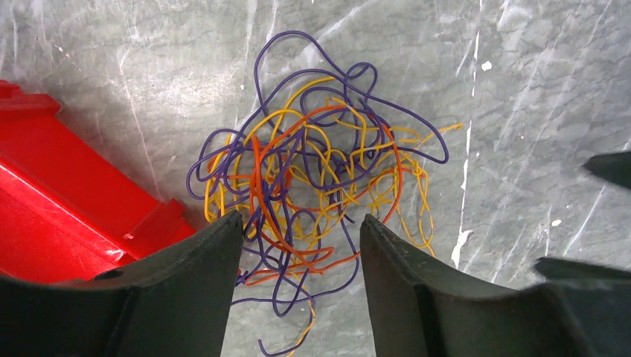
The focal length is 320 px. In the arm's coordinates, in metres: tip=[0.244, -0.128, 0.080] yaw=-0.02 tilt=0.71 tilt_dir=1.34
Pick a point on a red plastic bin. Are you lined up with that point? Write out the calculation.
Red plastic bin: at (84, 223)
Spot straight below the gripper: (287, 187)
Error right in the image ≈ -0.090 m
Error up in the image ≈ 0.002 m
Image right, in the arm's axes = (cos(yaw), sin(yaw)) = (cos(-0.02), sin(-0.02)) = (1.000, -0.020)
Image up, in the arm's axes = (-sin(yaw), cos(yaw)) = (0.020, 1.000)
Move = error right · image right + error up · image up = -0.090 · (1.000, -0.020) + 0.002 · (0.020, 1.000) = (-0.090, 0.004) m
New position = tip + move = (0.244, -0.128) + (-0.090, 0.004) = (0.154, -0.124) m
Length of the move = √((-0.090)² + 0.004²) = 0.090 m
Lined up (within 0.02 m)? 0.090 ≥ 0.02, so no
